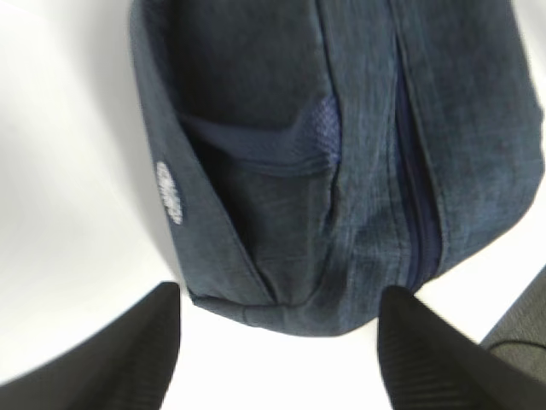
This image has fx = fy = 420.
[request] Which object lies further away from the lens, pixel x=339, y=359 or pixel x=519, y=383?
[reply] pixel x=339, y=359
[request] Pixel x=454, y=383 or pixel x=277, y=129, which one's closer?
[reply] pixel x=454, y=383
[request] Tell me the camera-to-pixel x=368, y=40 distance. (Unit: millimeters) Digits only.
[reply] 146
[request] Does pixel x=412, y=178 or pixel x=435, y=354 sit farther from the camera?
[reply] pixel x=412, y=178
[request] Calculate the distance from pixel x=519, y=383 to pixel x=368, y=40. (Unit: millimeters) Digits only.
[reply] 113
